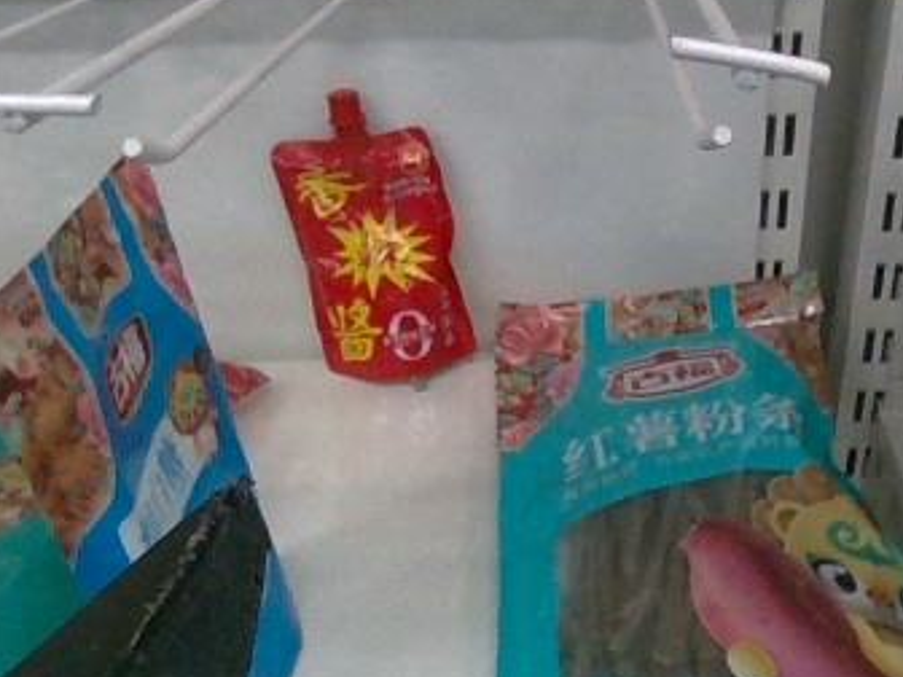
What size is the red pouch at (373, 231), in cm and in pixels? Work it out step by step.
Real span: about 17.8 cm
Endpoints: (335, 92), (414, 376)
Span in the image = sqrt((414 - 335)^2 + (376 - 92)^2) = 295 px
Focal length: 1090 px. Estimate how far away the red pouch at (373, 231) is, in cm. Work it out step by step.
Depth = focal length * real span / span in the image = 1090 * 17.8 / 295 = 65.8 cm
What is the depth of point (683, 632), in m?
0.441
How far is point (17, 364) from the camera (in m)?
0.325
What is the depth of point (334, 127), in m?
0.612
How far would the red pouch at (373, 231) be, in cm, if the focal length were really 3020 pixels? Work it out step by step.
Depth = focal length * real span / span in the image = 3020 * 17.8 / 295 = 182.2 cm
